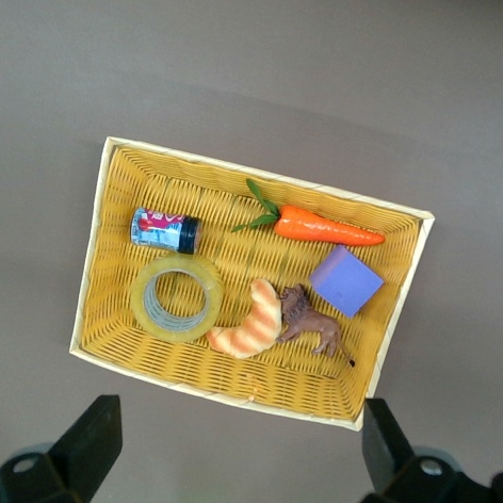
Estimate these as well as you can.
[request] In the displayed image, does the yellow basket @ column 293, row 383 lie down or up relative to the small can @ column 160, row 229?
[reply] down
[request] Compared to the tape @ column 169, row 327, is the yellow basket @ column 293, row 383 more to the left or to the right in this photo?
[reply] right
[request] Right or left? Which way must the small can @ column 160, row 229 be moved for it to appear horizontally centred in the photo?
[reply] right
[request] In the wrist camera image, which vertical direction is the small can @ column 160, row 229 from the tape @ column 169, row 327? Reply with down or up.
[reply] up
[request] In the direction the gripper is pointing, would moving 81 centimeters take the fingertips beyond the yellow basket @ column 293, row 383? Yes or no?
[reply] Yes
